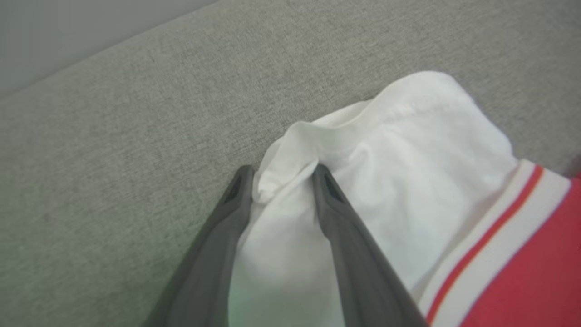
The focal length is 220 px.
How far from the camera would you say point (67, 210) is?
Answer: 0.106 m
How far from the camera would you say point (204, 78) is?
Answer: 0.122 m
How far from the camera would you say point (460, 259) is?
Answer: 0.091 m
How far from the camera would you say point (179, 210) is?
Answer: 0.102 m
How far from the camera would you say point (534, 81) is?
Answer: 0.107 m
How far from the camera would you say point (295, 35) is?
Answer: 0.126 m
